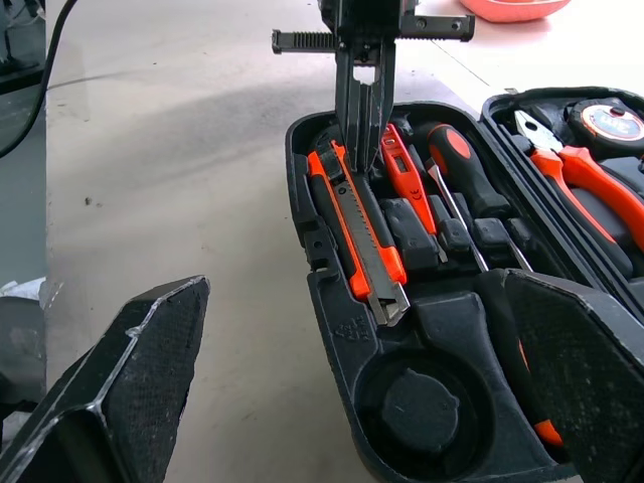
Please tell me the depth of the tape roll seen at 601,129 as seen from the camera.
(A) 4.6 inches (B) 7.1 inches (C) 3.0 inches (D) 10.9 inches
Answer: (D) 10.9 inches
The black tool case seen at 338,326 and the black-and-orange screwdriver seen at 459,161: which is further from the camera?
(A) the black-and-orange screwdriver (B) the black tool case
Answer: (A) the black-and-orange screwdriver
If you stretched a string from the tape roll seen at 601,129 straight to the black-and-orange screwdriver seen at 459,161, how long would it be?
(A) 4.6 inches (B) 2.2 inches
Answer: (A) 4.6 inches
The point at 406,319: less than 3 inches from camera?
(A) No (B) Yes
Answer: (A) No
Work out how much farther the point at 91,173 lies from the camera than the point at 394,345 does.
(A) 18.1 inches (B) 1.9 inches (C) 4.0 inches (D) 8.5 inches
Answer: (C) 4.0 inches
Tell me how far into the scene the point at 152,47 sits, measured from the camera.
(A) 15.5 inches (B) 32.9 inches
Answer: (A) 15.5 inches
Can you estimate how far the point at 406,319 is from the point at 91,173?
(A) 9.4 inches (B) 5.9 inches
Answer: (A) 9.4 inches
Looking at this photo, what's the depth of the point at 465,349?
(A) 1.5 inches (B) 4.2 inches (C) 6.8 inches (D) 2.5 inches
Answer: (C) 6.8 inches
